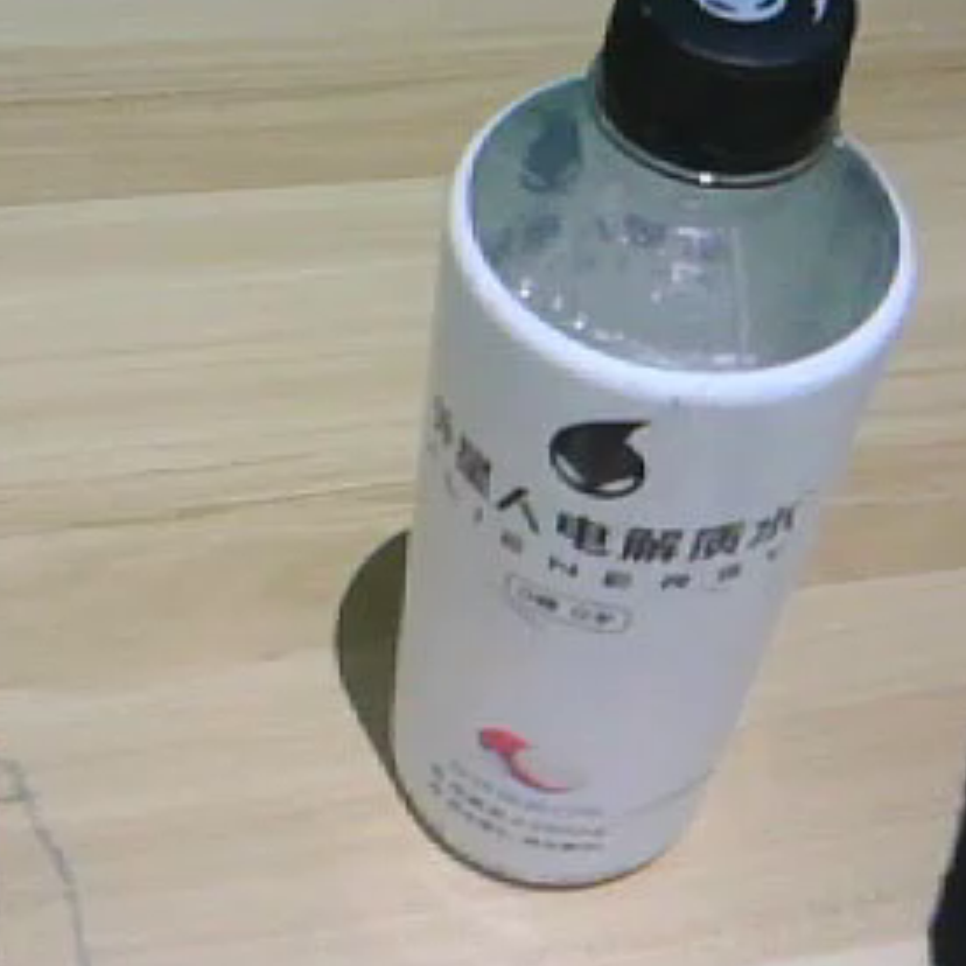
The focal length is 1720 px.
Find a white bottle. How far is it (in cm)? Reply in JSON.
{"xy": [631, 547], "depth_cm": 24.2}
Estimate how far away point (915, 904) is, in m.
0.338
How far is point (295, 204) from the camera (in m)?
0.448
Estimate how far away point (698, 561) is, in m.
0.244
